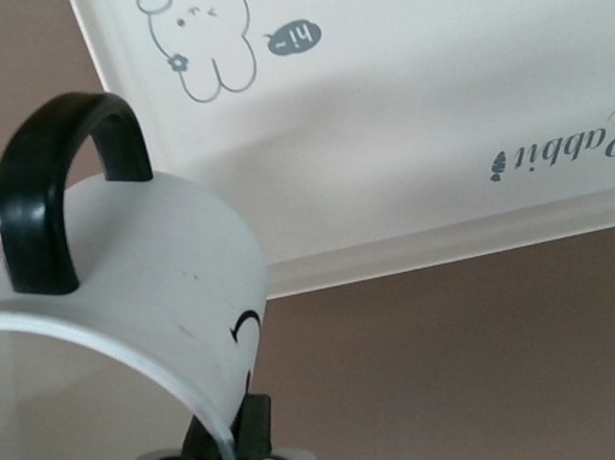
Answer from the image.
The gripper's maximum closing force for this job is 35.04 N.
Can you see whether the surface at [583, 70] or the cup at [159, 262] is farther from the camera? The surface at [583, 70]
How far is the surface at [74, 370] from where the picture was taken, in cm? 18.7 centimeters
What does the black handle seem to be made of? Shiny black plastic
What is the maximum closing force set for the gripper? The maximum closing force is set to 35.04 N.
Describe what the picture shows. A white cup with a black handle is close to the camera beside a pale tray with a cartoon animal and lettering on it, all on a brown surface.
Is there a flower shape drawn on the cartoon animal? Yes, a small flower is drawn on the cartoon animal.
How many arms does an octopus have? An octopus has eight arms.
